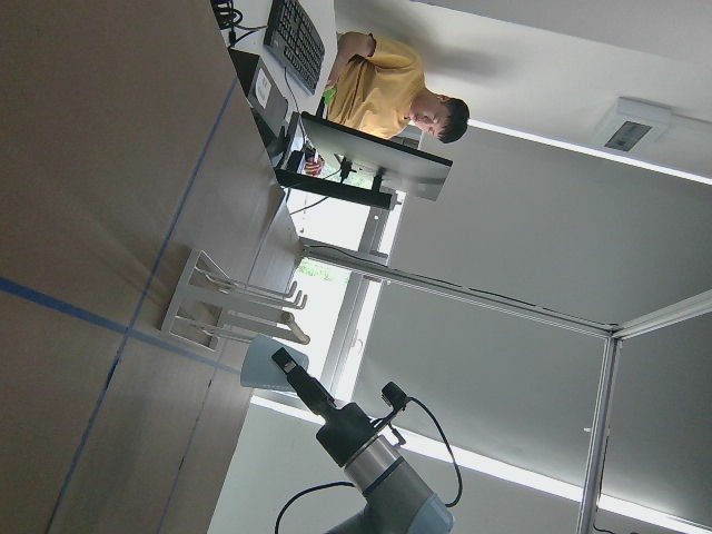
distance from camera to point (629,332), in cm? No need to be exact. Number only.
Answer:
132
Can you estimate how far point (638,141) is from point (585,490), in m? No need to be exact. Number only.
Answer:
1.84
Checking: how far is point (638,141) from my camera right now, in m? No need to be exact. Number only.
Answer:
2.49
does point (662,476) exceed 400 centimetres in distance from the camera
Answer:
No.
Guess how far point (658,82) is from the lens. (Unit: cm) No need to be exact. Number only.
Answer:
218
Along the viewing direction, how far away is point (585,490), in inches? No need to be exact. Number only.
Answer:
52
